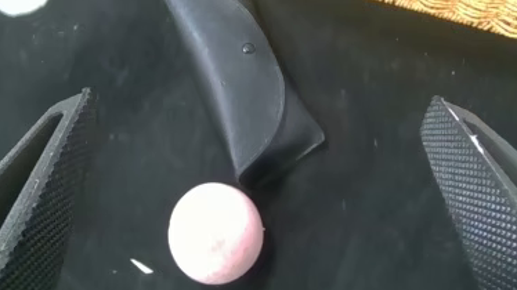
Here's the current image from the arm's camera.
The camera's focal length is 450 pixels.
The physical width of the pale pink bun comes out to 6.7 centimetres.
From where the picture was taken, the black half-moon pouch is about 32.9 centimetres away.
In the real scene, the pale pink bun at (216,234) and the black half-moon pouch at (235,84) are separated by 10.7 centimetres, point to point.
